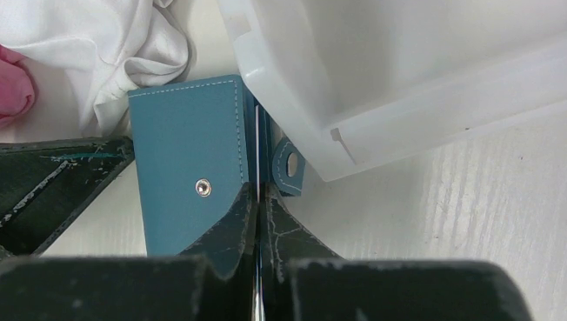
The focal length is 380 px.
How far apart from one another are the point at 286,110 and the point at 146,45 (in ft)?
0.372

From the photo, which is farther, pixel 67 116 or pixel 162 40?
pixel 67 116

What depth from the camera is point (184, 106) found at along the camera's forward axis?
17.8 cm

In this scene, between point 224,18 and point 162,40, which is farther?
point 162,40

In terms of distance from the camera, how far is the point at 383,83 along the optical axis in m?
0.173

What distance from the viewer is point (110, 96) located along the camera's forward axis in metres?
0.203

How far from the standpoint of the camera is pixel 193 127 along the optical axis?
0.178 metres

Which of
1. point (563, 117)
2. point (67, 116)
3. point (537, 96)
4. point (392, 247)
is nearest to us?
point (537, 96)

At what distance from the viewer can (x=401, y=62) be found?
169 millimetres

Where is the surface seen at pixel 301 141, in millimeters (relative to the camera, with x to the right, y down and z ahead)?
(6, -7, 133)

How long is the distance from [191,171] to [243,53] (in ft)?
0.291

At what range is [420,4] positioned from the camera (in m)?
0.164

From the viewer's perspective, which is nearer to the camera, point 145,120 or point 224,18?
point 224,18

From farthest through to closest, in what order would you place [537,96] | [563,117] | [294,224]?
[563,117] → [537,96] → [294,224]

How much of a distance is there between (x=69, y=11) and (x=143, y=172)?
0.288 feet

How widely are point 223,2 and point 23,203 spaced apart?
149mm

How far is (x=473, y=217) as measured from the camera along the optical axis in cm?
16.9

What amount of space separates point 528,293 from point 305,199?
10.3 cm

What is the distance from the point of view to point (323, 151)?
13.8cm

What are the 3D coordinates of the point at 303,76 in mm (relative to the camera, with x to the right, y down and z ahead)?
(7, -31, 139)

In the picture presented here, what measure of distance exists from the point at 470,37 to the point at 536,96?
46mm

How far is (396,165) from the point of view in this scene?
0.176 meters

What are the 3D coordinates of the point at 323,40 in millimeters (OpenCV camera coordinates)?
(19, -57, 179)
